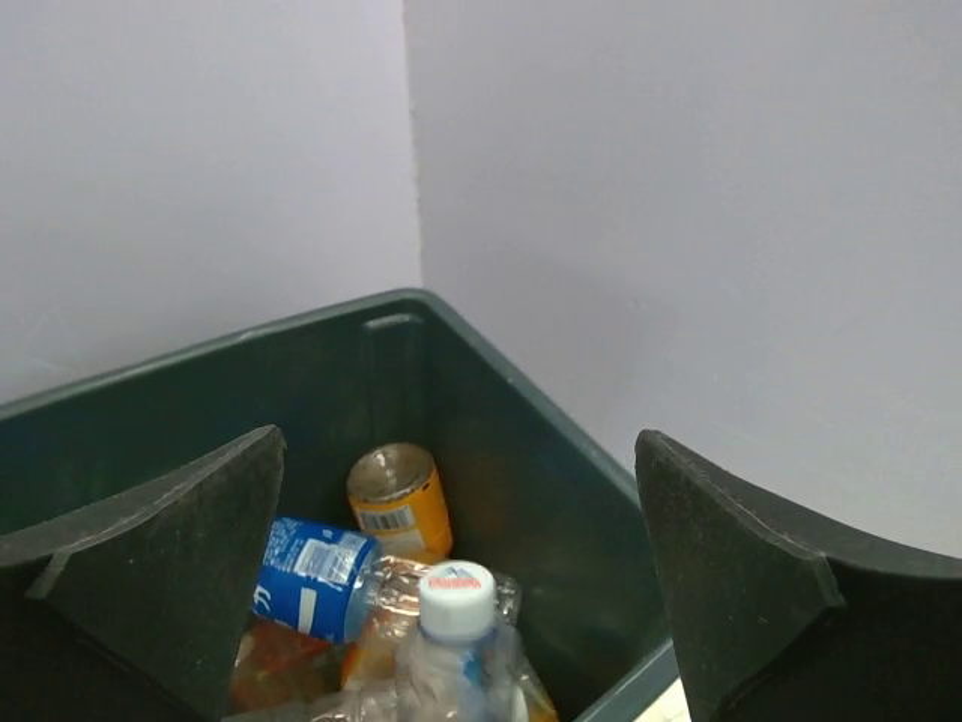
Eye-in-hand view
In a straight line, how far is the bin at <352, 376> from the fingertips in centimetres?
24.9
I need to know whether the bottle at <469, 646> is less than 10 cm from the hand's fingertips.
No
